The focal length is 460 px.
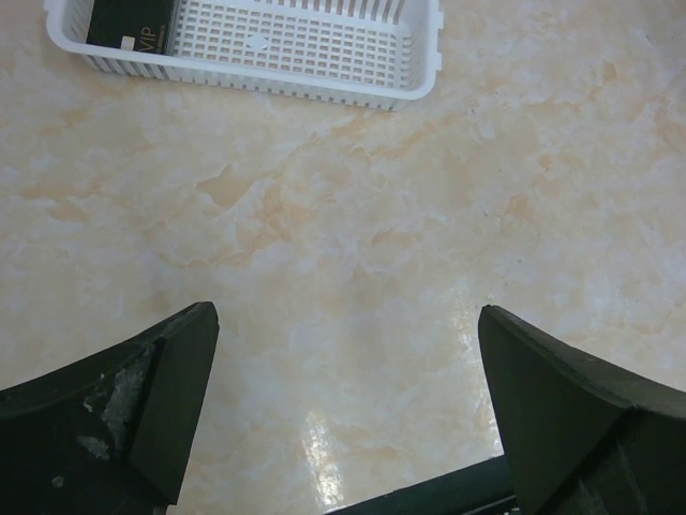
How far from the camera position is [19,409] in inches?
2.62

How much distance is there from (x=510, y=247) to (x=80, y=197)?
0.33 meters

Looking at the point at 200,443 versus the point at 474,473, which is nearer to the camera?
the point at 200,443

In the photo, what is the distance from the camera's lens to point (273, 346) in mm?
331

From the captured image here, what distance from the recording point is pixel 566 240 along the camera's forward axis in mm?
374

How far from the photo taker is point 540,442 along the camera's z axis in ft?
0.33

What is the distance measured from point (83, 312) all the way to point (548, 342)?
12.27 inches

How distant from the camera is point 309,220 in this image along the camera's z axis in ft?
1.15

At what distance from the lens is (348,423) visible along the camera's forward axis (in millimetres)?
328

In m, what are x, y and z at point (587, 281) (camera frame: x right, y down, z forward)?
(0.196, 0.019, 0.370)

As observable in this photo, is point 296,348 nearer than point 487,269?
Yes

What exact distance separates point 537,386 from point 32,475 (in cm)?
9.5

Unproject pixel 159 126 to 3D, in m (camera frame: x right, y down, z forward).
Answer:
(-0.139, -0.099, 0.349)

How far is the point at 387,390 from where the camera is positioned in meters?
0.34

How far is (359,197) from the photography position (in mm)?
358

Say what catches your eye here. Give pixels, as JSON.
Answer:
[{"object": "black card", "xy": [134, 20]}]

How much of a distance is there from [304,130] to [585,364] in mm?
306

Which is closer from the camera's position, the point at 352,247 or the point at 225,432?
the point at 225,432
